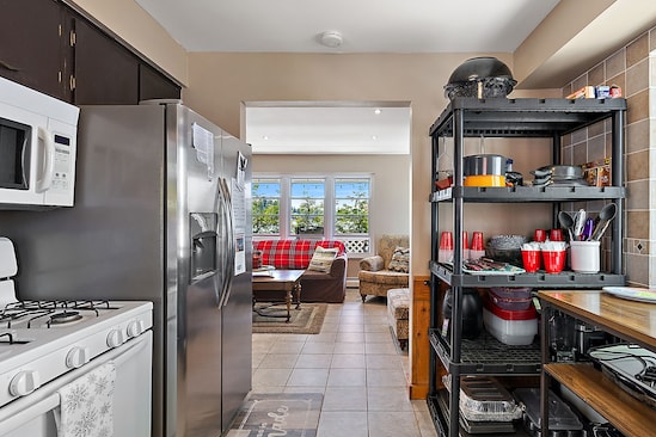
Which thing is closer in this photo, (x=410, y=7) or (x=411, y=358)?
(x=410, y=7)

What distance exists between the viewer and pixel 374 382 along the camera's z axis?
10.1 feet

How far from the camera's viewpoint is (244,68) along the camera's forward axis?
2.89 metres

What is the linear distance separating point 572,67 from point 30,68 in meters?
2.73

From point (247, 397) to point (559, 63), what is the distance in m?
2.95

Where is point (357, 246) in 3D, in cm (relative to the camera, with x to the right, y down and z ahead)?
(58, 54, 765)

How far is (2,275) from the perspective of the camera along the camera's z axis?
5.37 ft

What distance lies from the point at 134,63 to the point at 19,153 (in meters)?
1.10

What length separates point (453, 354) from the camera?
2.07 meters

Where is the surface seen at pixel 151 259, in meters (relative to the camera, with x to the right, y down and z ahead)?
(-0.74, 0.17, 1.73)

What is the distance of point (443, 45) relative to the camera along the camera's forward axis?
2.69m

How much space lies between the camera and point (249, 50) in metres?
2.86

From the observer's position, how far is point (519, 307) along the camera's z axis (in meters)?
2.26

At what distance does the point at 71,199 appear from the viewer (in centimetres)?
170

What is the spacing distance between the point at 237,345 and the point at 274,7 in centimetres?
198

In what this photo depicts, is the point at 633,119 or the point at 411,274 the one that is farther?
the point at 411,274

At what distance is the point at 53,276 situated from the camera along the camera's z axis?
176cm

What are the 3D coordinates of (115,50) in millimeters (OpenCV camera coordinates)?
(-1120, -888, 2164)

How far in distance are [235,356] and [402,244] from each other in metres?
4.86

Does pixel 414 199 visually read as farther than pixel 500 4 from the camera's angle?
Yes

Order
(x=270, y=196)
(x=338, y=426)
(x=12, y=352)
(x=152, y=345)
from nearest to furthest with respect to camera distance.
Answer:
1. (x=12, y=352)
2. (x=152, y=345)
3. (x=338, y=426)
4. (x=270, y=196)

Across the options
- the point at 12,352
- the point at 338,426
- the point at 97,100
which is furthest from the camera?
the point at 338,426

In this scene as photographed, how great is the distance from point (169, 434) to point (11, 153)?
1243 millimetres
